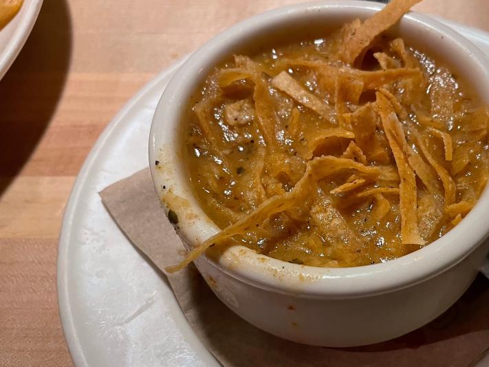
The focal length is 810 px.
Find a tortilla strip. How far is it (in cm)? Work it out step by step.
Pixel: (276, 204)
Endpoints: (165, 270), (353, 160)
Apparent size = √((353 − 165)² + (270 − 160)²) = 218 px
Real size ≈ 6.1 cm
Distance from the camera = focal length × real size ÷ apparent size = 810 × 6.1 ÷ 218 = 22.7 cm
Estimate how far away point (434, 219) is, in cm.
23.7
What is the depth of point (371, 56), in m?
0.280
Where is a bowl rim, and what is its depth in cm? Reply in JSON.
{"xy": [339, 276], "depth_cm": 21.7}
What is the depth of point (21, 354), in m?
0.273
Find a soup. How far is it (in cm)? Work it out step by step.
Pixel: (337, 148)
Endpoints: (186, 162), (488, 131)
Apparent size = √((488 − 186)² + (162 − 131)²) = 304 px
Real size ≈ 9.4 cm
Distance from the camera = focal length × real size ÷ apparent size = 810 × 9.4 ÷ 304 = 25.0 cm
